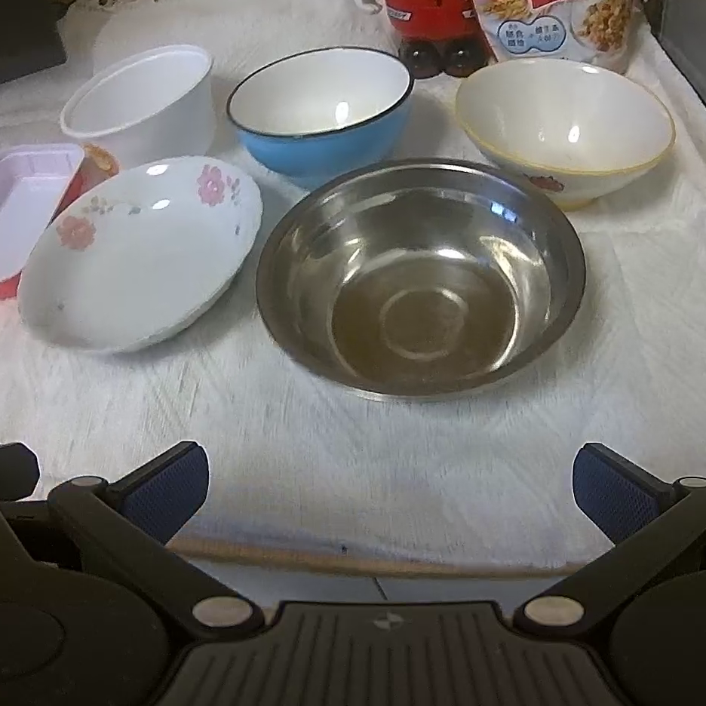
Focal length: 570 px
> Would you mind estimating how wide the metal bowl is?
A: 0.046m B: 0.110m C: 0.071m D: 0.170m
D: 0.170m
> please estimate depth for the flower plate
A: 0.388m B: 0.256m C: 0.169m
A: 0.388m
